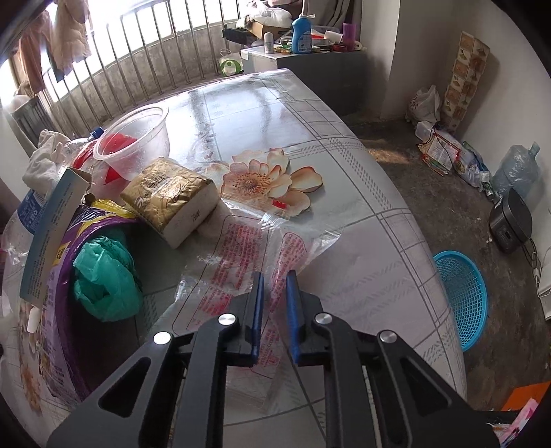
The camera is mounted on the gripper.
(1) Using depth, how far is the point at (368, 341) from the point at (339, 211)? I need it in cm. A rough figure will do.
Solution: Roughly 11 cm in a straight line.
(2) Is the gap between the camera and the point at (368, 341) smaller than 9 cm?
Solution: Yep.
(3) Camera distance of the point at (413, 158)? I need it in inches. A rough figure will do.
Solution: About 34 in.
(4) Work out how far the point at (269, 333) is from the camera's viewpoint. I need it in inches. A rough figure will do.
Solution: Close to 4 in.
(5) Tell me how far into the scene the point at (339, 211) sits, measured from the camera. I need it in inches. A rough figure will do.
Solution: That's 6 in.
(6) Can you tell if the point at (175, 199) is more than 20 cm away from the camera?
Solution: Nope.
